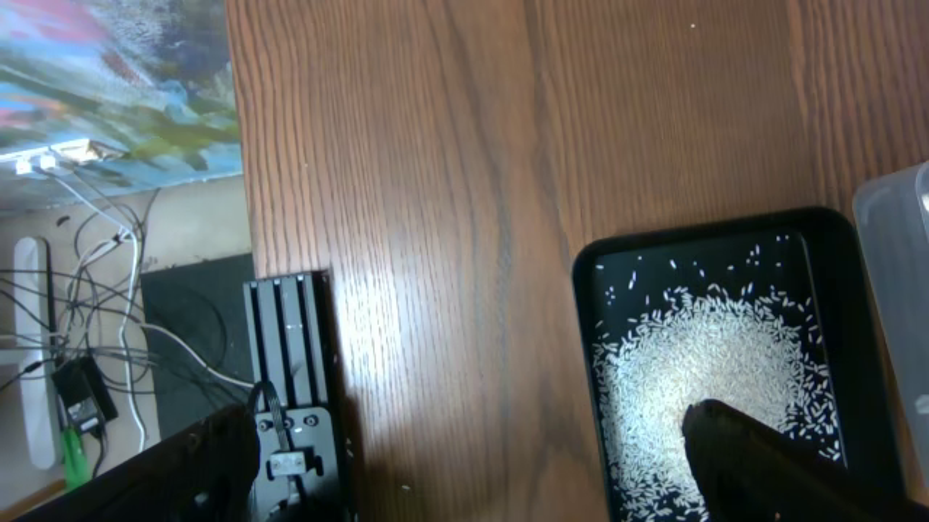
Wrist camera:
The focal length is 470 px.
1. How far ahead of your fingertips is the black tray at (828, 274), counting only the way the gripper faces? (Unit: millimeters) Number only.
221
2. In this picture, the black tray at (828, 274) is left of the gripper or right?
right
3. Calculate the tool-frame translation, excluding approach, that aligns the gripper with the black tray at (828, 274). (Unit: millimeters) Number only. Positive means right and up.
253, -80
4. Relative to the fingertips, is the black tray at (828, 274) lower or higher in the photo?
higher
